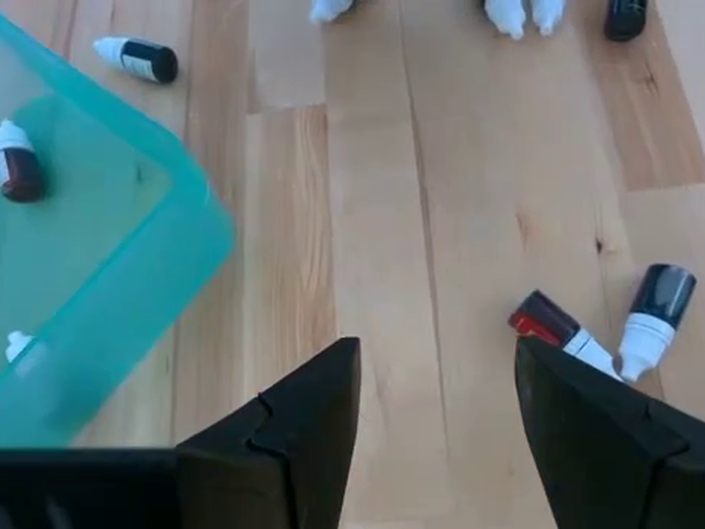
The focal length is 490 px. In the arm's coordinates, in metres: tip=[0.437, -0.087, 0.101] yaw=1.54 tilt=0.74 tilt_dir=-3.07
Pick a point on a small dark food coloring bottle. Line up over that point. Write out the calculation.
Small dark food coloring bottle: pixel (12, 151)
Where the gripper would land: (445, 413)
Offset right in the picture: about -0.218 m
Offset up in the picture: about 0.132 m
Picture right, in the arm's axes = (cos(yaw), sin(yaw)) = (cos(1.54), sin(1.54)) = (0.031, 1.000)
Picture up, in the arm's axes = (-sin(yaw), cos(yaw)) = (-1.000, 0.031)
Move = offset right * picture right + offset up * picture up = -0.218 * (0.031, 1.000) + 0.132 * (-1.000, 0.031) = (-0.139, -0.214) m
Goal = tip + move = (0.437, -0.087) + (-0.139, -0.214) = (0.298, -0.301) m
Distance to move = sqrt((-0.139)^2 + (-0.214)^2) = 0.255 m
Already lined up (within 0.02 m)? 0.255 >= 0.02, so no
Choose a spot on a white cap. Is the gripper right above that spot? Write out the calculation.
White cap: pixel (650, 332)
Where the gripper would land: (445, 413)
Offset right in the picture: about 0.081 m
Offset up in the picture: about 0.028 m
Picture right, in the arm's axes = (cos(yaw), sin(yaw)) = (cos(1.54), sin(1.54)) = (0.031, 1.000)
Picture up, in the arm's axes = (-sin(yaw), cos(yaw)) = (-1.000, 0.031)
Move = offset right * picture right + offset up * picture up = 0.081 * (0.031, 1.000) + 0.028 * (-1.000, 0.031) = (-0.025, 0.082) m
Goal = tip + move = (0.437, -0.087) + (-0.025, 0.082) = (0.412, -0.005) m
Distance to move = sqrt((-0.025)^2 + 0.082^2) = 0.086 m
Lined up (within 0.02 m)? 0.086 >= 0.02, so no
